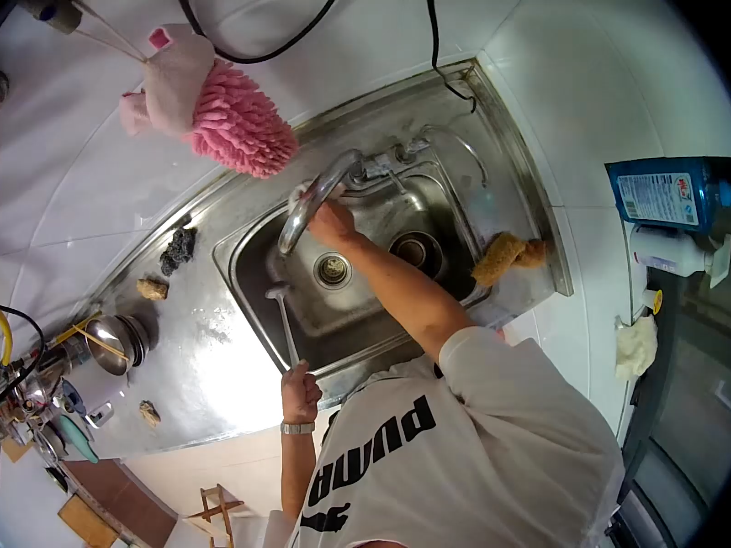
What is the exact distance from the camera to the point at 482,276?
0.584 metres

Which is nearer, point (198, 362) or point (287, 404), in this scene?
point (287, 404)

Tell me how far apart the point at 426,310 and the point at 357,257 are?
5.64 inches

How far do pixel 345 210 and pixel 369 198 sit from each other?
9.66 inches

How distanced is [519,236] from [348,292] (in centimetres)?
49.4

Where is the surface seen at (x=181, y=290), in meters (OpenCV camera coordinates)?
(-0.455, 0.038, 0.589)

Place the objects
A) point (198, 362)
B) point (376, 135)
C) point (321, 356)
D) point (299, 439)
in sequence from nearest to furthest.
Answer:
point (299, 439), point (376, 135), point (198, 362), point (321, 356)

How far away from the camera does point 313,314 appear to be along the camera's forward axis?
0.815m

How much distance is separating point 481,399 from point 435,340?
12.5 centimetres

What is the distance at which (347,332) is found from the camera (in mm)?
825

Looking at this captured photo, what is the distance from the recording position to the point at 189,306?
23.49 inches

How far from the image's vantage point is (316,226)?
0.503m

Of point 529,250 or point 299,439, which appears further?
point 529,250

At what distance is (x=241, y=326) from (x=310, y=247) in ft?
0.990

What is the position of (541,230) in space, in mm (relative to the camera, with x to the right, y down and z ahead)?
(435, -109, 587)

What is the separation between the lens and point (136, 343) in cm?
53.9

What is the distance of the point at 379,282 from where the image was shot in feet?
1.391

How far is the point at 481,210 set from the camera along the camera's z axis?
57.3 centimetres

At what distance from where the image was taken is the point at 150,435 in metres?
0.714

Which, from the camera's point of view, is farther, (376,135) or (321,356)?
(321,356)

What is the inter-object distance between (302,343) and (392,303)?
1.628 feet

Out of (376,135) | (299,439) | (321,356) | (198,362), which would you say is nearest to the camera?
(299,439)

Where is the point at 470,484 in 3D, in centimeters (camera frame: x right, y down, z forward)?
(8.6, 16.0, 16.1)
